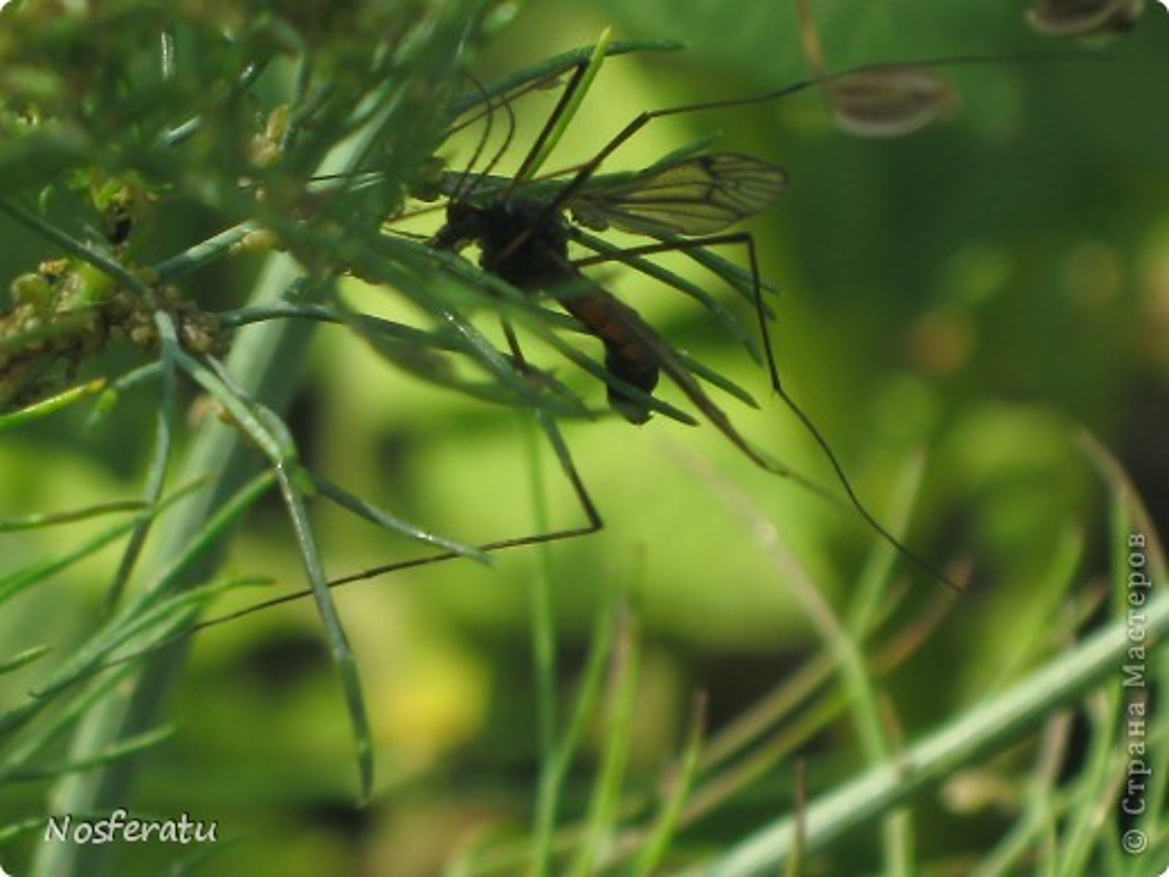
<question>What length does the crane fly at (673, 221) have?
A) 6.3 centimeters B) 2.0 centimeters C) 3.6 centimeters</question>
<answer>A</answer>
